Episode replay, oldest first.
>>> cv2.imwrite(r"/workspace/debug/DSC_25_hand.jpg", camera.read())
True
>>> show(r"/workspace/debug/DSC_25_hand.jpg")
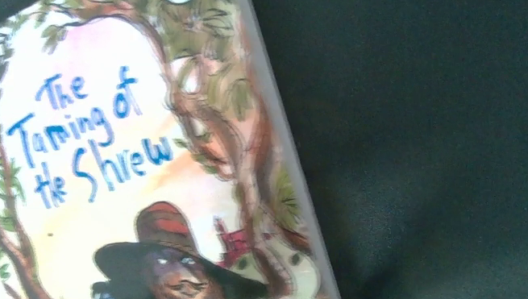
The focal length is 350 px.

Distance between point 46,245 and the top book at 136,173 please 4.7 centimetres
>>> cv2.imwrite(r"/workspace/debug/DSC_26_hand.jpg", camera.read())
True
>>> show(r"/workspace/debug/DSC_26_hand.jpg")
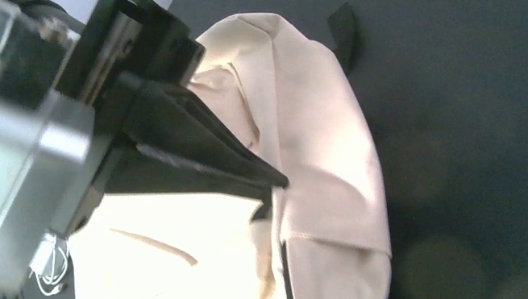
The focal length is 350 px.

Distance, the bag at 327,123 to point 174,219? 12.0 centimetres
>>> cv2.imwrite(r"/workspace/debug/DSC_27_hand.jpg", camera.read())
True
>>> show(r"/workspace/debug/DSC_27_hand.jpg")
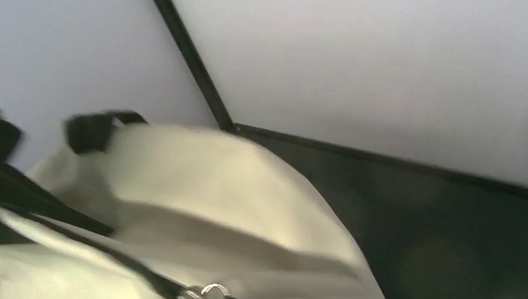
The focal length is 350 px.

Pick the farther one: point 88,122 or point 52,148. Point 52,148
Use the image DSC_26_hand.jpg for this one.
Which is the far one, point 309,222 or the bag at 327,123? The bag at 327,123
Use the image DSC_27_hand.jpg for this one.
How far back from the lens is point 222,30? 72.7 centimetres
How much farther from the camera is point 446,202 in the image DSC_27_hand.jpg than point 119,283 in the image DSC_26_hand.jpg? 26.3 centimetres
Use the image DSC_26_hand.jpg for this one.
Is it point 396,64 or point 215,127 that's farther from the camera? Point 396,64
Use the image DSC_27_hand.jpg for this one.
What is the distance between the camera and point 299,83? 67.6 centimetres
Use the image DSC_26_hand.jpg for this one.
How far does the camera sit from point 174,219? 23.7 centimetres
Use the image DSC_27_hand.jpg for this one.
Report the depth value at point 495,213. 47.6 centimetres
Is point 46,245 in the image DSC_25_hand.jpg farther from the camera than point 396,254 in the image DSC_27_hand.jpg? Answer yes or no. No
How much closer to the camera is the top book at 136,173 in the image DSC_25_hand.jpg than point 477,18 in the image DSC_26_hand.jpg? 13.6 centimetres
